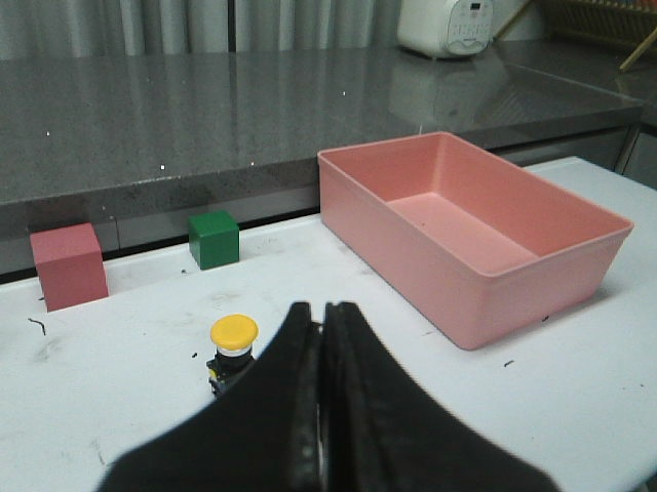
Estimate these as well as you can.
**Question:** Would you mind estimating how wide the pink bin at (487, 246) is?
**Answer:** About 34.6 cm

